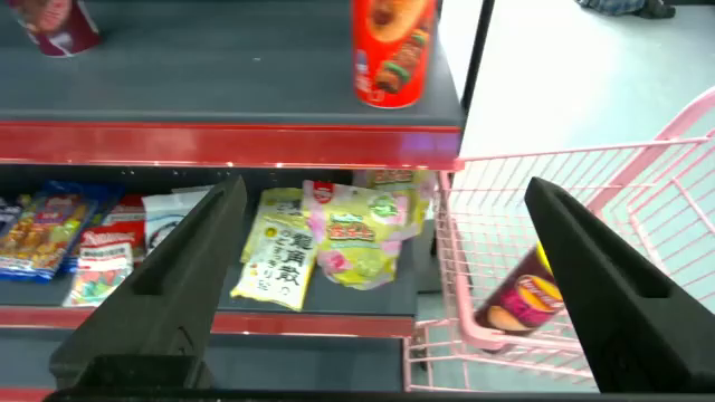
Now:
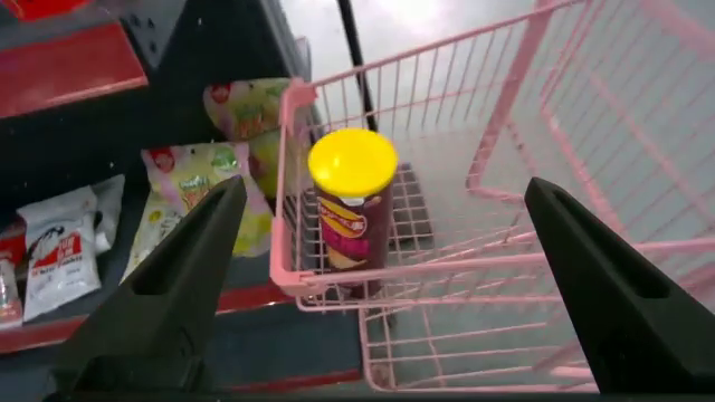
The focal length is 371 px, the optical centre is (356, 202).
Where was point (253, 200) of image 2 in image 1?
[391, 244]
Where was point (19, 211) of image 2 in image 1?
[144, 199]
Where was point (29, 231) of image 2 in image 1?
[149, 219]
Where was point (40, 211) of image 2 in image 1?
[161, 202]
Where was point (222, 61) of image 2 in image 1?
hidden
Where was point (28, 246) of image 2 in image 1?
[148, 234]
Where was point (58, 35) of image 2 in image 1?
[409, 126]
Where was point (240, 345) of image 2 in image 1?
[285, 361]
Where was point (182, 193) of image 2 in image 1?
[329, 224]
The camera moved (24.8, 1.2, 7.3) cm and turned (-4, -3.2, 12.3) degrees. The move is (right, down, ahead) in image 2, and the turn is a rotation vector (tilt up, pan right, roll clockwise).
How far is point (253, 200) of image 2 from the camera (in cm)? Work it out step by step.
Match in image 1: (391, 244)
Lens distortion: small
Without the rotation = (391, 244) rotated by (4, 3.2, -12.3) degrees = (417, 208)
Shift in x = 417 - 253 = 164 px
Pixels from centre = 417 - 356 = 61 px
Depth = (focal length · move right - pixels from centre · move ahead) / shift = (371 · 24.8 - 61 · 7.3) / 164 = (9200.8 - 445.3) / 164 = 8755.5 / 164 = 53.4 cm
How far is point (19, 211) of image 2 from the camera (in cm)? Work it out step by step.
Match in image 1: (144, 199)
Lens distortion: small
Without the rotation = (144, 199) rotated by (4, 3.2, -12.3) degrees = (172, 215)
Shift in x = 172 - 19 = 153 px
Pixels from centre = 172 - 356 = -184 px
Depth = (focal length · move right - pixels from centre · move ahead) / shift = (371 · 24.8 - (-184) · 7.3) / 153 = (9200.8 - (-1343.2)) / 153 = 10544 / 153 = 68.9 cm
